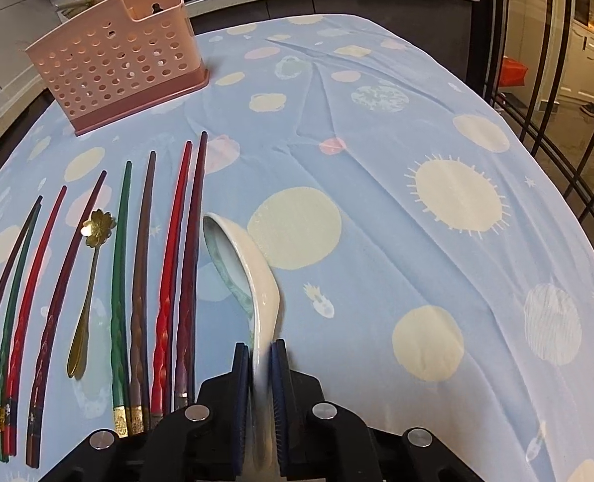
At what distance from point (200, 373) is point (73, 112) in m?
0.359

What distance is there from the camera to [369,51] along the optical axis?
322 millimetres

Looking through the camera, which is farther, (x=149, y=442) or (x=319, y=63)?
(x=319, y=63)

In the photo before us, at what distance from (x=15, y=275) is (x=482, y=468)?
0.337 meters

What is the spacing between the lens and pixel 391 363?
0.119 metres

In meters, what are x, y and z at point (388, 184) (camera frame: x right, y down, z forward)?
(0.056, -0.035, 0.181)

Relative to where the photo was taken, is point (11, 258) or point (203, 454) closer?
point (203, 454)

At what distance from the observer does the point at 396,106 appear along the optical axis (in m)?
0.236

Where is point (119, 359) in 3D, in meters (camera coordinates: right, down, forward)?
(-0.089, 0.059, 0.128)

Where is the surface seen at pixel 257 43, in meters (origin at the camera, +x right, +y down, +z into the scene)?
(-0.048, -0.291, 0.383)

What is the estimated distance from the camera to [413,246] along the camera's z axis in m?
0.153

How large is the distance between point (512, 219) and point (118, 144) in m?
0.335

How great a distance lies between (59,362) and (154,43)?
0.309 m

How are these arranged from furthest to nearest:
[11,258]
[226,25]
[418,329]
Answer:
[226,25] > [11,258] > [418,329]

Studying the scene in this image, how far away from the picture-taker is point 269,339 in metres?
0.125

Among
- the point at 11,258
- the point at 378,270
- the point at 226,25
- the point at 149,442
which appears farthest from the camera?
the point at 226,25

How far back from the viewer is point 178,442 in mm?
55

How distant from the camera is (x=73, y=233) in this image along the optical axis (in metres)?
0.192

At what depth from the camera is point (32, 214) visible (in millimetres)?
223

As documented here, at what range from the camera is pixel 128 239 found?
0.178 metres

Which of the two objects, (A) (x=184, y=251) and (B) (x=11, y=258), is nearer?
(A) (x=184, y=251)

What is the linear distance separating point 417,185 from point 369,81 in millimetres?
151
